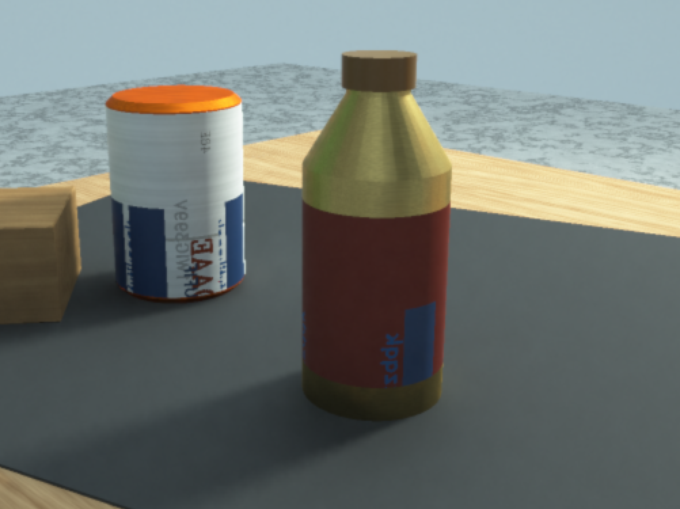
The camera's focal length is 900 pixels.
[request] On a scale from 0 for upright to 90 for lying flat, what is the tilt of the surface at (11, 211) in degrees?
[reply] 90 deg
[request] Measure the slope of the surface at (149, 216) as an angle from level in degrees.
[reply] 90 deg
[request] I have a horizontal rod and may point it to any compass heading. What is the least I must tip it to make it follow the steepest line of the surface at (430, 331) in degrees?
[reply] 90 deg
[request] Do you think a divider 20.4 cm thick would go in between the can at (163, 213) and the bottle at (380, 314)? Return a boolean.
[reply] false
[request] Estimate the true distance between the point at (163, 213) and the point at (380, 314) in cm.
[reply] 16.1 cm
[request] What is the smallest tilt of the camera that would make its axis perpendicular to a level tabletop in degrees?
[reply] 71 deg
